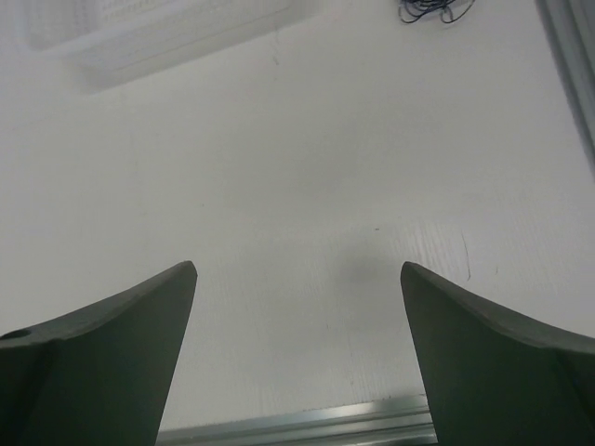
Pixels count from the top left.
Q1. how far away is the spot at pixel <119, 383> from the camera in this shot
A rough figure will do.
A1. 9 centimetres

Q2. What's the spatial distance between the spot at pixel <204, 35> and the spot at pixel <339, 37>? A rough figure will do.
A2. 17 centimetres

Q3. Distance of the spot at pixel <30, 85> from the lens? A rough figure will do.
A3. 55 centimetres

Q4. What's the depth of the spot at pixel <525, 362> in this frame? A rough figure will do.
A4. 7 centimetres

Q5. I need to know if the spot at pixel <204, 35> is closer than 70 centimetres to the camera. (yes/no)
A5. Yes

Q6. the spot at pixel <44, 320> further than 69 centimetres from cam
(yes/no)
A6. No

